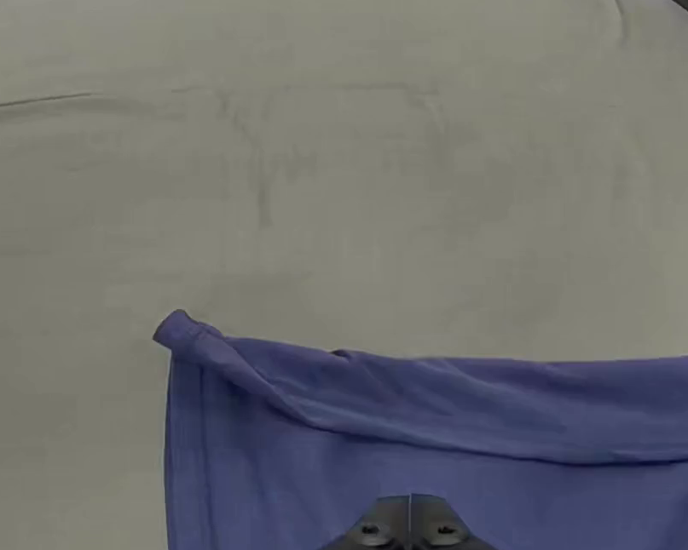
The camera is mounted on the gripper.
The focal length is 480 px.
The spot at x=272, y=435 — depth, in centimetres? 24.0 centimetres.
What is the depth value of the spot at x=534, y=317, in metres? 0.299 metres.
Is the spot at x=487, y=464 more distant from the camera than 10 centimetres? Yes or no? Yes.
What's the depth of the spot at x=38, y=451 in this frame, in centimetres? 21.8 centimetres.
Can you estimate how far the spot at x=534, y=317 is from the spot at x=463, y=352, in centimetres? 6.1 centimetres.
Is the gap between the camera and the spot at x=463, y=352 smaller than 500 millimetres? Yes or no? Yes.
